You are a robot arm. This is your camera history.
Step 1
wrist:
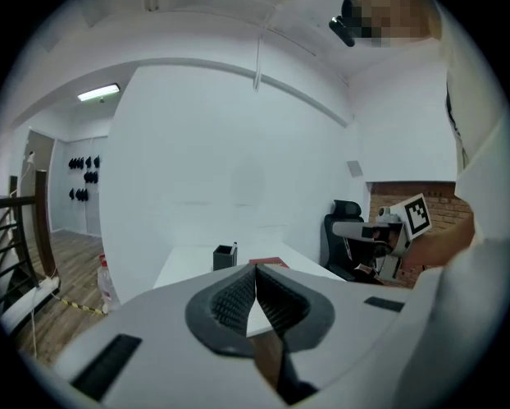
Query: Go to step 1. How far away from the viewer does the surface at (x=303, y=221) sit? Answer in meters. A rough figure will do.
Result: 1.03 metres.
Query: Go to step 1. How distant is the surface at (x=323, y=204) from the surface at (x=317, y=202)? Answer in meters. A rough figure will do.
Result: 0.10 metres.
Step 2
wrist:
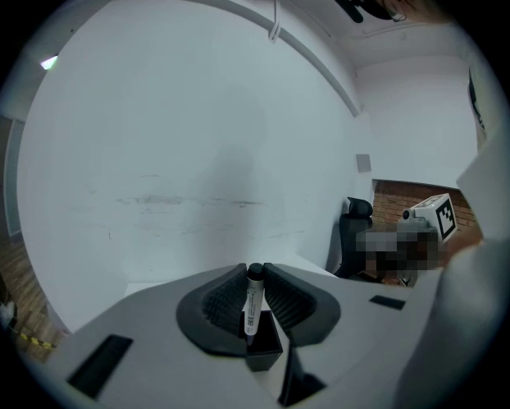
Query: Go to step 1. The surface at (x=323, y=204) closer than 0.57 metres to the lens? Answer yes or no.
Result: No.
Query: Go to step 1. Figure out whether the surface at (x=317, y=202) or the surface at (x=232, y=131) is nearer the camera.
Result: The surface at (x=232, y=131).
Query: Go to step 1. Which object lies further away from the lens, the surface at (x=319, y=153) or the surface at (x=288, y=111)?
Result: The surface at (x=319, y=153).
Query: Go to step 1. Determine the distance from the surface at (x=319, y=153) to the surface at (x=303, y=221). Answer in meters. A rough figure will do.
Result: 0.66 metres.
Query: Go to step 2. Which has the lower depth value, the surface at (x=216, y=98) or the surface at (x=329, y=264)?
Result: The surface at (x=216, y=98).
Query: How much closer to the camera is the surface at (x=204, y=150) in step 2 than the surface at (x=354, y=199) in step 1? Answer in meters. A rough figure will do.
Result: 0.94 metres.
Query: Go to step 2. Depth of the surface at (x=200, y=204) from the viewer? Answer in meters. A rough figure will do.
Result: 0.37 metres.
